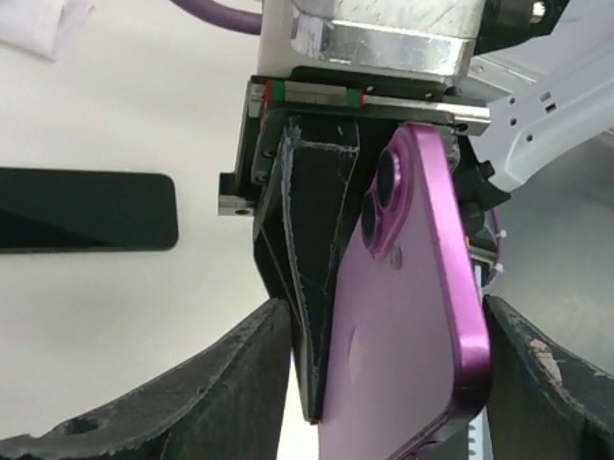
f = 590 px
**Question:** What distance is the surface at 442,197 from the camera at (cm)? Digits only.
**Answer:** 13.3

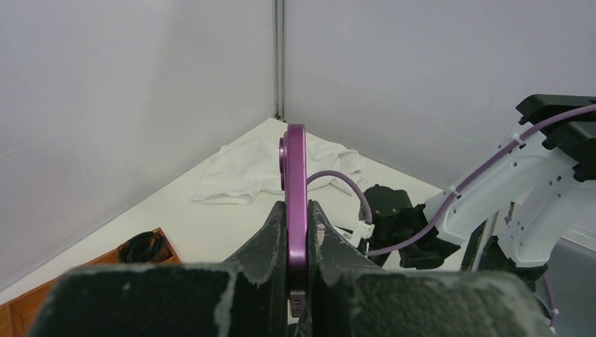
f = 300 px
**Question:** What distance is the surface at 344,108 from the camera at (cm)? Digits only.
**Answer:** 95.2

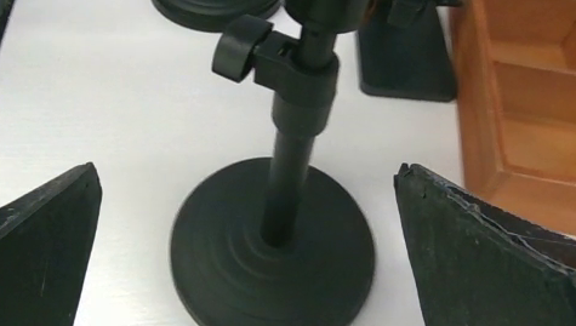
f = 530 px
**Question:** What distance is the surface at 222,312 from the camera at (cm)? Digits only.
**Answer:** 26.5

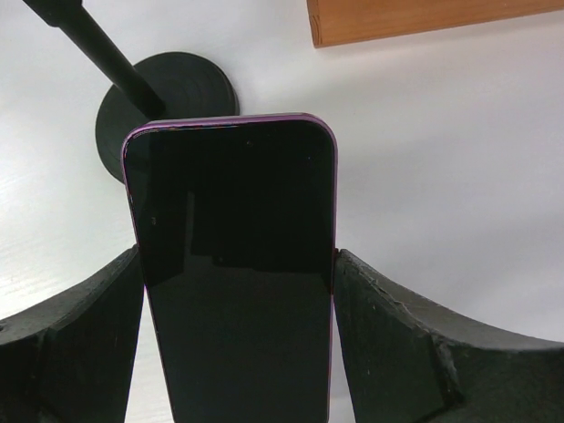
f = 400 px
**Question:** What distance is the surface at 161,238 from the camera at (cm)? Digits only.
**Answer:** 13.6

